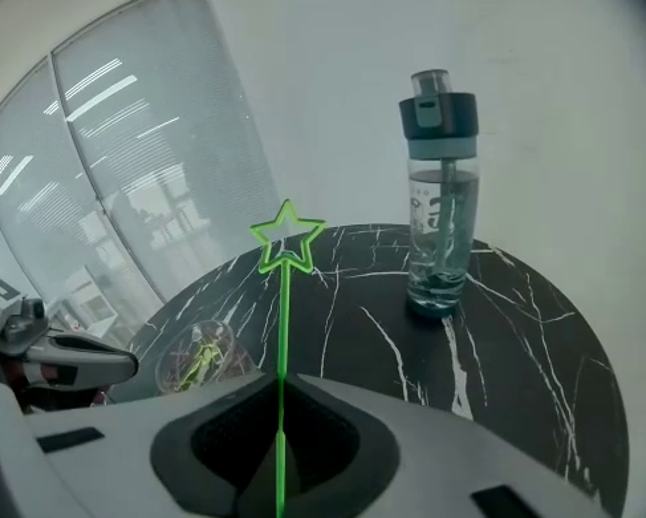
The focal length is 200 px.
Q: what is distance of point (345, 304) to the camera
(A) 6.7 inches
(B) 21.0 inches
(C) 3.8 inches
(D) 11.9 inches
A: (D) 11.9 inches
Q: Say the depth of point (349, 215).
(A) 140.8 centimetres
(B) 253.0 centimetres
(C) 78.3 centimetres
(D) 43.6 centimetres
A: (A) 140.8 centimetres
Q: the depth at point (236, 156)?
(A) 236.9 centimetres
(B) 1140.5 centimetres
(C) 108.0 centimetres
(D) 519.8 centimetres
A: (C) 108.0 centimetres
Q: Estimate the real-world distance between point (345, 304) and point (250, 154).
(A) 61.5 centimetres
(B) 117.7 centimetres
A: (B) 117.7 centimetres
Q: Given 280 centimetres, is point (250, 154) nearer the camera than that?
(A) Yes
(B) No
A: (A) Yes
